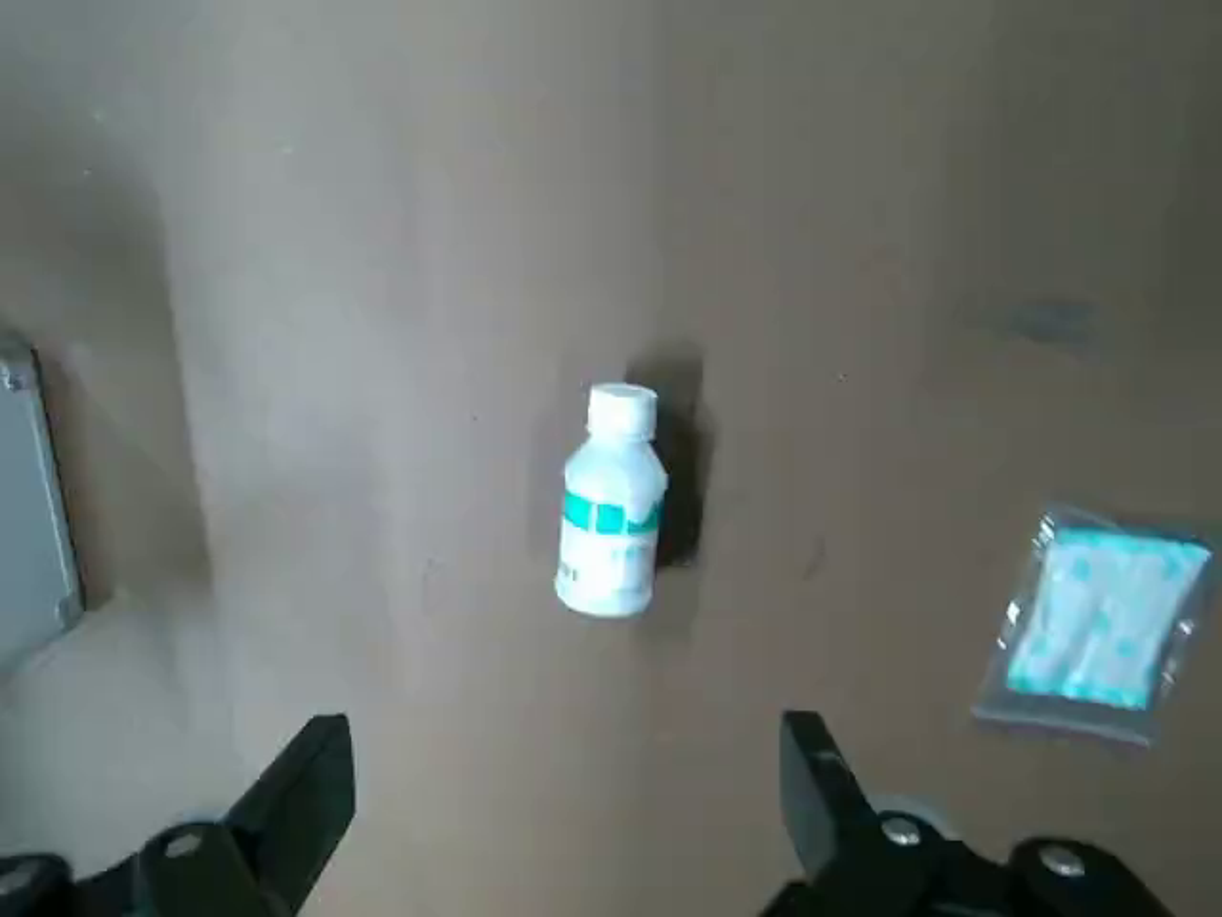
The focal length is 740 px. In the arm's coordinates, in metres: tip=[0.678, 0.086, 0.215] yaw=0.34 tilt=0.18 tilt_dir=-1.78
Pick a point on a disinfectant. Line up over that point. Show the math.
Disinfectant: at (608, 526)
Going straight down, the gripper lands at: (632, 483)
Offset right in the image ≈ -0.010 m
Offset up in the image ≈ -0.019 m
Image right, in the arm's axes = (cos(yaw), sin(yaw)) = (cos(0.34), sin(0.34)) = (0.943, 0.333)
Image up, in the arm's axes = (-sin(yaw), cos(yaw)) = (-0.333, 0.943)
Move = offset right * image right + offset up * image up = -0.010 * (0.943, 0.333) + (-0.019) * (-0.333, 0.943) = (-0.003, -0.021) m
Goal = tip + move = (0.678, 0.086) + (-0.003, -0.021) = (0.675, 0.065) m
Distance to move = sqrt((-0.003)^2 + (-0.021)^2) = 0.021 m
Lined up before moving (within 0.02 m)? 0.021 >= 0.02, so no
